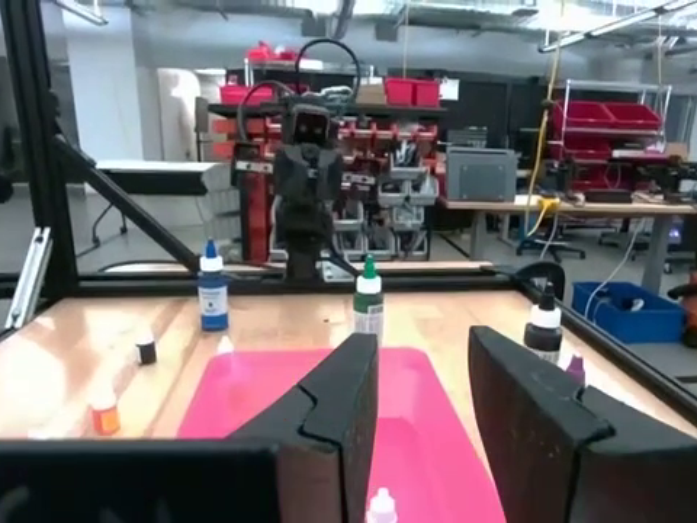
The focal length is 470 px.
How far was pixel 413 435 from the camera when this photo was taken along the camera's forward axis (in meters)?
0.395

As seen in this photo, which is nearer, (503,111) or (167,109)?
(503,111)

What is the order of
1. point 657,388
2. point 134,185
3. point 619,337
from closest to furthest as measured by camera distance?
point 657,388 → point 619,337 → point 134,185

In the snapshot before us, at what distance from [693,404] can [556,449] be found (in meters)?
0.492

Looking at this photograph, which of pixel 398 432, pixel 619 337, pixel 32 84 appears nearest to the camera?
pixel 398 432

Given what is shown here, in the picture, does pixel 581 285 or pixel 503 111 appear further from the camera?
pixel 503 111

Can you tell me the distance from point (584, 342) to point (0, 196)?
3.390ft

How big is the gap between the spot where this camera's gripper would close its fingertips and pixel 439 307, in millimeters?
604

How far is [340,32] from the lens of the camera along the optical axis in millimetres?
4525

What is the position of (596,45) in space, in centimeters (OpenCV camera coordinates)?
(251.7, -219.3, 456.8)

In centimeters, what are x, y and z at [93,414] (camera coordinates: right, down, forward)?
(-21.4, 12.9, 40.6)

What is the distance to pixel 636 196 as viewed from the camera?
250.6 cm

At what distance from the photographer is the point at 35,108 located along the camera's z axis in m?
0.652

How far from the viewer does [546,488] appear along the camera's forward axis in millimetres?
66

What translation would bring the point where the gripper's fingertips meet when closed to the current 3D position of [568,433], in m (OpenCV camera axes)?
(0.011, 0.004, -0.048)

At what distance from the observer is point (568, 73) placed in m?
4.594

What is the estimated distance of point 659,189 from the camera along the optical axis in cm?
311.7

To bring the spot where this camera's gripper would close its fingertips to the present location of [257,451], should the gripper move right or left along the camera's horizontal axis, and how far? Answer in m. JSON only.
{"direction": "left", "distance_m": 0.024}

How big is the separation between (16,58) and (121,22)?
4790 mm

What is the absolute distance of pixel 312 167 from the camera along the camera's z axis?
0.547 m

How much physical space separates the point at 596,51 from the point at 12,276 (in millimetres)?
5332

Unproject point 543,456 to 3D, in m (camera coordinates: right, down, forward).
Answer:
(0.029, 0.029, 0.067)

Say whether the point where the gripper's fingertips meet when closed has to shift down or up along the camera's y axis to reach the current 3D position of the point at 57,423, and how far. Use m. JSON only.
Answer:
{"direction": "down", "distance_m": 0.121}

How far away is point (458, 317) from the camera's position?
660 mm

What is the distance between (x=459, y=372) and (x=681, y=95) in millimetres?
5506

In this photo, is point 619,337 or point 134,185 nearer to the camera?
point 619,337

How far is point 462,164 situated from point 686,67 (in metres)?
3.969
